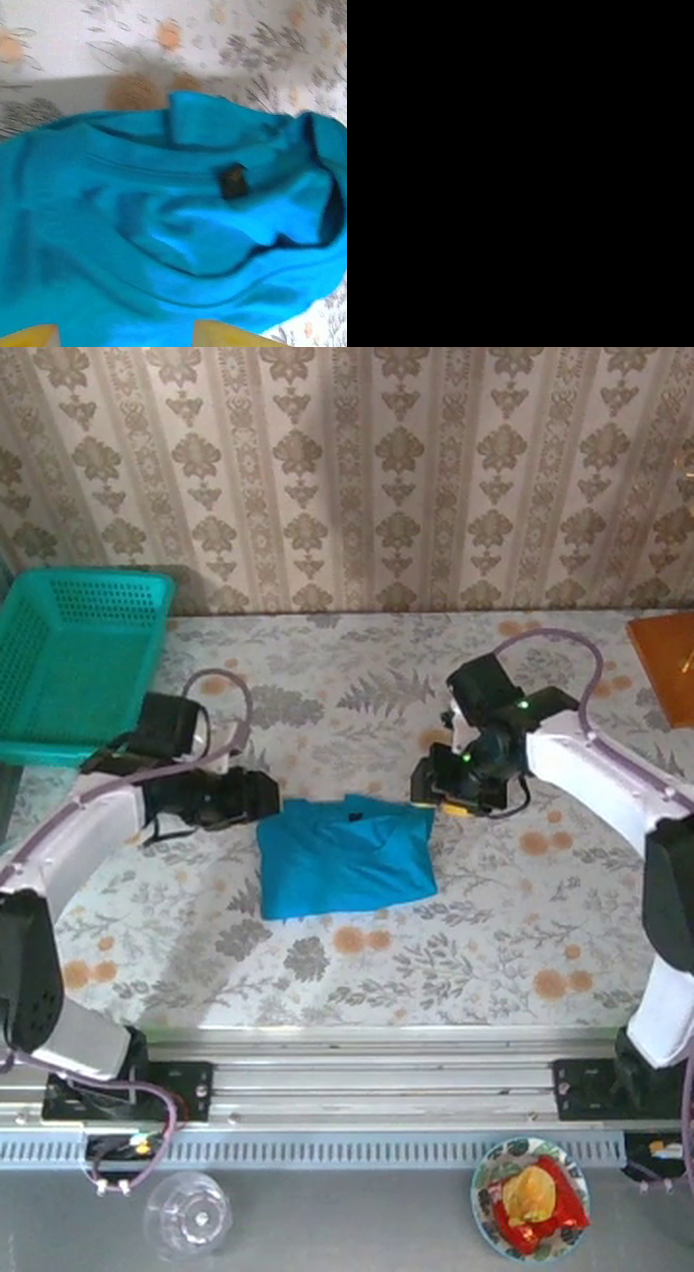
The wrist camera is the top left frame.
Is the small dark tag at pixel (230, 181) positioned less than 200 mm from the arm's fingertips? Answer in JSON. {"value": true}
